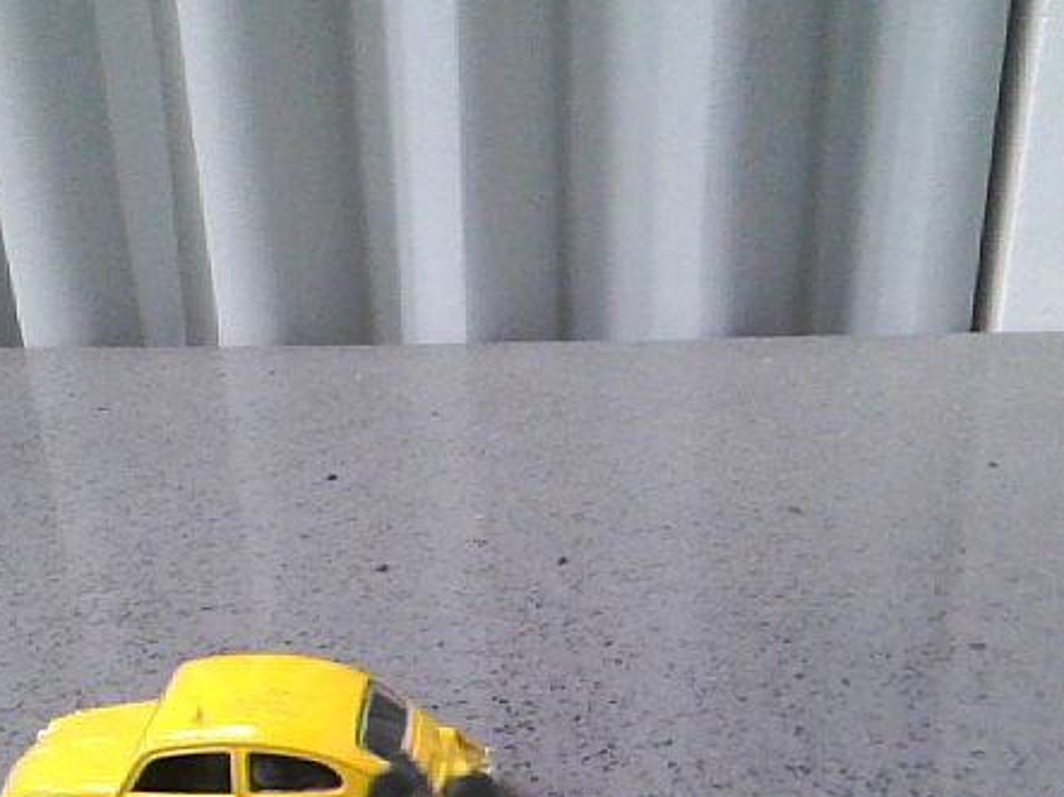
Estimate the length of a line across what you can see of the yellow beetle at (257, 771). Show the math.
True span: about 10.4 cm
Edge pixels: (0, 793), (486, 753)
Apparent span = sqrt((486 - 0)^2 + (793 - 753)^2) = 488 px
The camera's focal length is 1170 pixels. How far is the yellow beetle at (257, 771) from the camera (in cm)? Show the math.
Depth = focal length * true span / apparent span = 1170 * 10.4 / 488 = 24.9 cm
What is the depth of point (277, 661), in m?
0.26
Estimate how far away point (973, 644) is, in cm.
32.7
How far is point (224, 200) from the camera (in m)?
0.64
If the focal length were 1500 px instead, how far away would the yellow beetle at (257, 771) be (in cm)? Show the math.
Depth = focal length * true span / apparent span = 1500 * 10.4 / 488 = 32.0 cm
